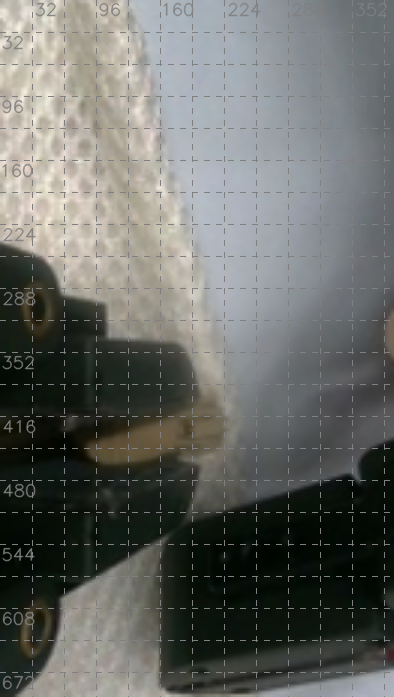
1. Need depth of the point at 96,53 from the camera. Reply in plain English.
10.8 cm or so.
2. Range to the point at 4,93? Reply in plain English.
The depth is 10.5 cm.
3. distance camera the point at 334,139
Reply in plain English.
Approximately 13.8 cm.
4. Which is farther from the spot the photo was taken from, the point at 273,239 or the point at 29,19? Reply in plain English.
My answer is the point at 273,239.
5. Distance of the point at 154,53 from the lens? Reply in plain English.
Looks like 12.0 cm.
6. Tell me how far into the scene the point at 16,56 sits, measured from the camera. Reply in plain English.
Around 10.6 cm.
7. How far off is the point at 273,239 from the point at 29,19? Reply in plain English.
Close to 5.8 cm.
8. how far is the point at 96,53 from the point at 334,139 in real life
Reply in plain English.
Estimated: 5.4 cm.
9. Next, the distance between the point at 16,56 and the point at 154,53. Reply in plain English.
approx 2.6 cm
